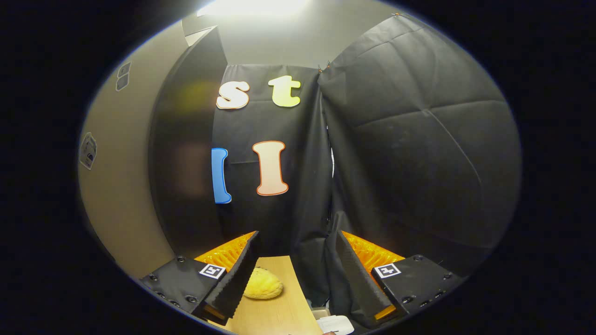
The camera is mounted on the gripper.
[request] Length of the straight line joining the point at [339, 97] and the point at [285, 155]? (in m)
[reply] Roughly 0.446 m
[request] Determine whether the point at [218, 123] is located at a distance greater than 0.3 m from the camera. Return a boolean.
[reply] True
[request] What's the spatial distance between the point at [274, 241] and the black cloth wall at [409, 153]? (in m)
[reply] Roughly 0.830 m
